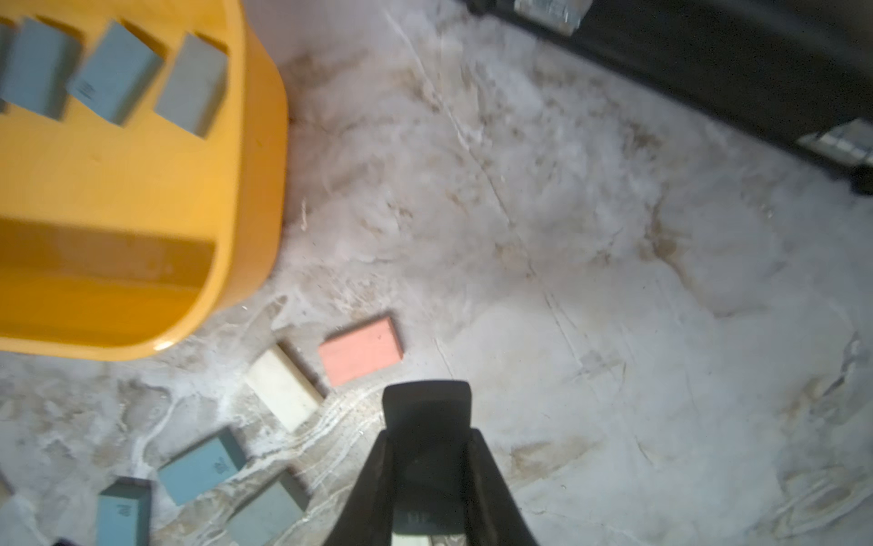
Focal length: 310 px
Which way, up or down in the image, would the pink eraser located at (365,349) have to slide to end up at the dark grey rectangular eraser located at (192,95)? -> up
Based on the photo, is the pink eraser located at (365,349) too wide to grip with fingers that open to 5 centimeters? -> nope
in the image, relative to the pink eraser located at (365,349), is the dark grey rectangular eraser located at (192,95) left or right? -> left
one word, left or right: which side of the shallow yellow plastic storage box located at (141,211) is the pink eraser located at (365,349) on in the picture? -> right
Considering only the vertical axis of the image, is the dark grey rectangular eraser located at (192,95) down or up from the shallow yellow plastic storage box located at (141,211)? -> up
